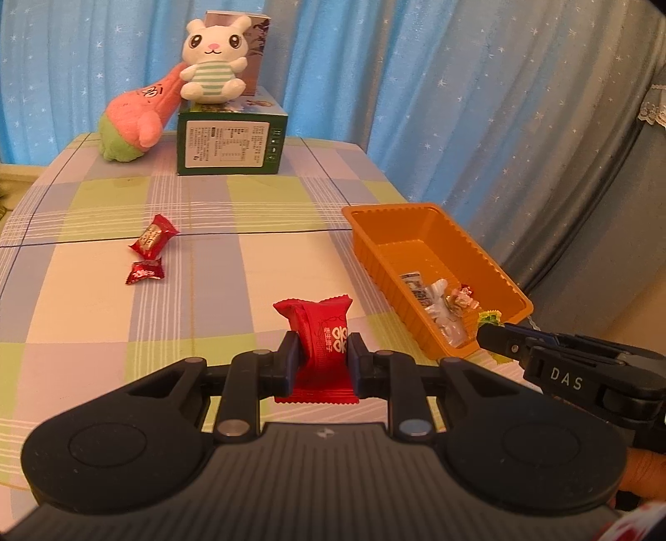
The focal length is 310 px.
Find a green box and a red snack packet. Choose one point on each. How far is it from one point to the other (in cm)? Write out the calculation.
Green box: at (231, 142), depth ~ 52.5 cm
Red snack packet: at (323, 333), depth ~ 15.1 cm
Gap in the image plane ~ 30.8 cm
Depth gap = 52.5 - 15.1 = 37.4 cm
Total distance = sqrt(gap in the image plane**2 + depth gap**2) = sqrt(30.8**2 + 37.4**2) = 48.4 cm
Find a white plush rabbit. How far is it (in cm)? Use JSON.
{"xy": [212, 63], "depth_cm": 44.3}
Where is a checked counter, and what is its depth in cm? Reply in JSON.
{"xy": [233, 258], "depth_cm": 41.8}
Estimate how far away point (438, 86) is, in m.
0.776
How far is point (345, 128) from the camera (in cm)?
86.4
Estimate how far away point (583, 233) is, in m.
0.915
